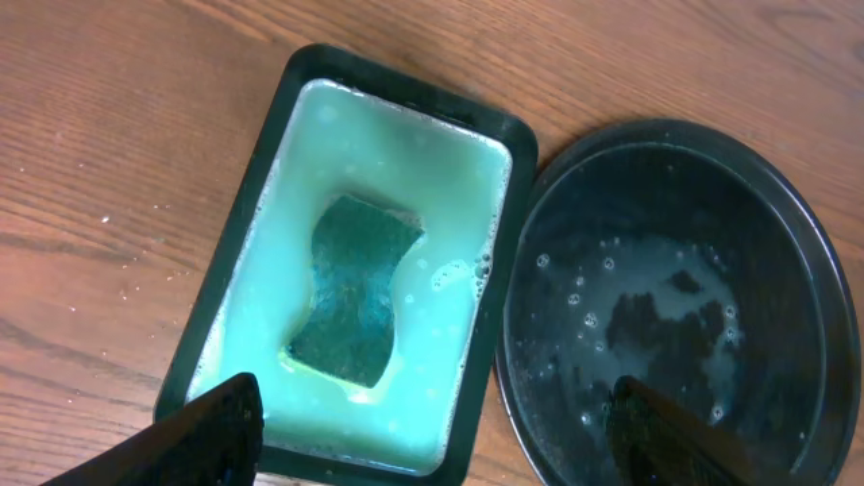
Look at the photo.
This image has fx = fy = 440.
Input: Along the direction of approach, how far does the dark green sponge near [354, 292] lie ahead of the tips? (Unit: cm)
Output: 19.1 cm
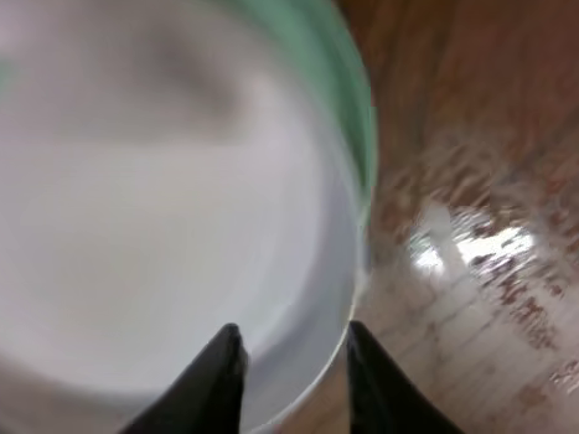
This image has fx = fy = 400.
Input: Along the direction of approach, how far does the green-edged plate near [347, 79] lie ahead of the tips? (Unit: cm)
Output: 8.5 cm
